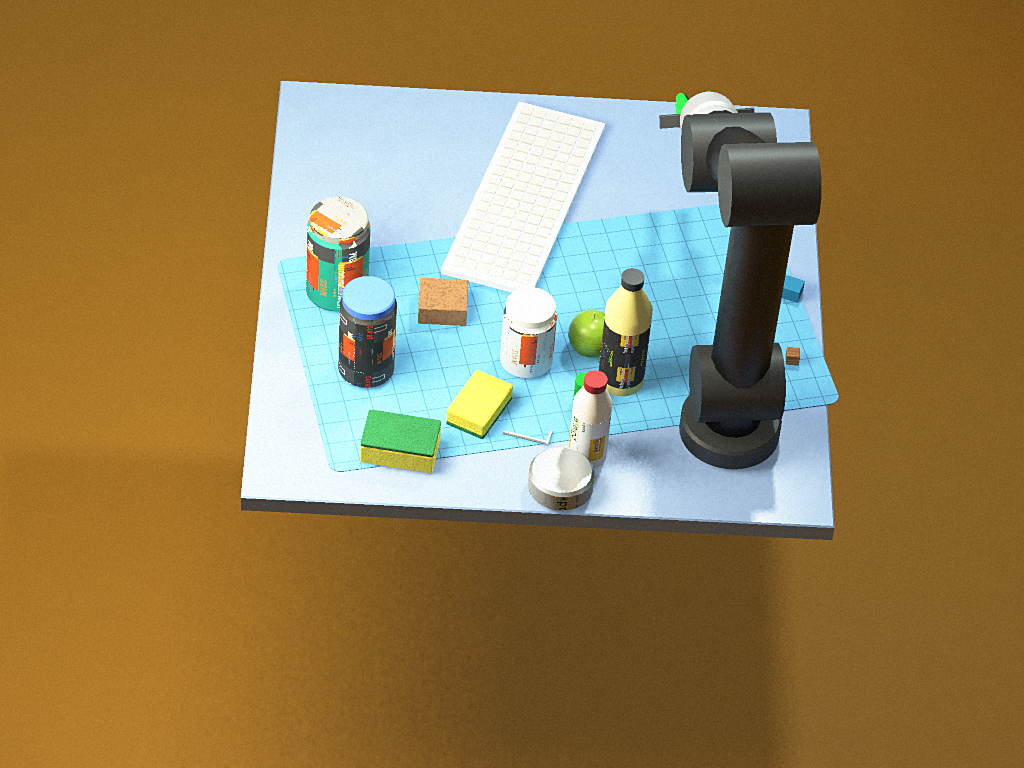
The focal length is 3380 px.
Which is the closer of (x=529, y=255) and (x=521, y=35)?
(x=529, y=255)

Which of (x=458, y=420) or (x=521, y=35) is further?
(x=521, y=35)

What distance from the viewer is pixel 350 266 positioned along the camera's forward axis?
450.0 cm

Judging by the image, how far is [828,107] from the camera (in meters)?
6.00

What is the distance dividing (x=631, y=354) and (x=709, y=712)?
85.1 centimetres

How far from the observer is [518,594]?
17.105ft

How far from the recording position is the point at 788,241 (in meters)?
4.16

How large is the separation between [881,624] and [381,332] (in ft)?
3.89

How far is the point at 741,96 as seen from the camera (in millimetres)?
6010

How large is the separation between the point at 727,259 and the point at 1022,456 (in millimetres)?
1409

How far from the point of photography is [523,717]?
5.05m

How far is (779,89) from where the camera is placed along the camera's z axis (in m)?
6.03

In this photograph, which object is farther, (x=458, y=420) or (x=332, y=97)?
(x=332, y=97)

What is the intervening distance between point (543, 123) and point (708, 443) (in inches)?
25.56

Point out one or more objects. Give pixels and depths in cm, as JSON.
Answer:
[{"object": "keyboard", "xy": [523, 199], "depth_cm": 470.9}, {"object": "sponge", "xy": [479, 404], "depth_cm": 442.9}]

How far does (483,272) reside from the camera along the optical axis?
4610mm

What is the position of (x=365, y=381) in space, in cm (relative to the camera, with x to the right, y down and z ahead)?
(-19.3, -0.3, 445.9)

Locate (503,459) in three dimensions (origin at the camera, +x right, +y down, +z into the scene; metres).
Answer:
(-0.011, 0.098, 4.407)
